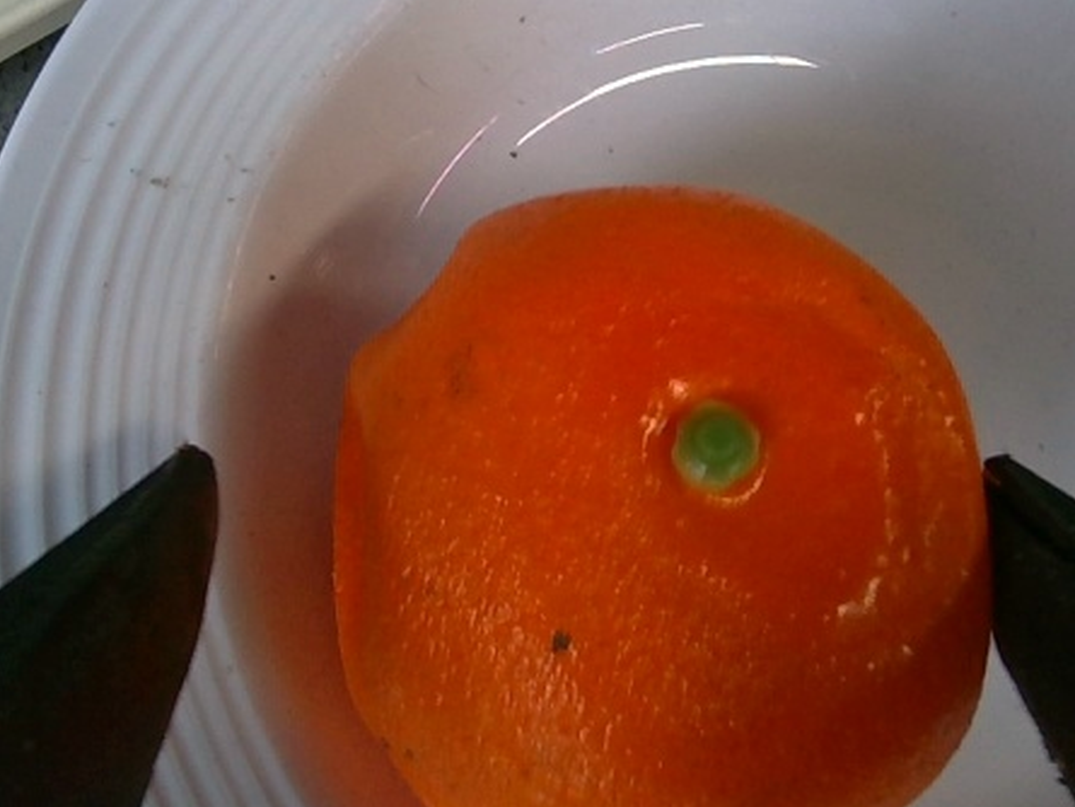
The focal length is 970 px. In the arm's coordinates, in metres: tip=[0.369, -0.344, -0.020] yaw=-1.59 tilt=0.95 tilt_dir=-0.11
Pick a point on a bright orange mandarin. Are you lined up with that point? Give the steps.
Bright orange mandarin: pixel (667, 605)
Spot straight below the gripper: (580, 482)
Gap right in the picture ≈ 0.004 m
Gap up in the picture ≈ -0.013 m
Picture right, in the arm's axes = (cos(yaw), sin(yaw)) = (cos(-1.59), sin(-1.59)) = (-0.019, -1.000)
Picture up, in the arm's axes = (-sin(yaw), cos(yaw)) = (1.000, -0.019)
Move = gap right × picture right + gap up × picture up = 0.004 × (-0.019, -1.000) + (-0.013) × (1.000, -0.019) = (-0.013, -0.004) m
Target = tip + move = (0.369, -0.344) + (-0.013, -0.004) = (0.356, -0.348) m
Length of the move = √((-0.013)² + (-0.004)²) = 0.014 m
Lined up (within 0.02 m)? 0.014 < 0.02, so yes
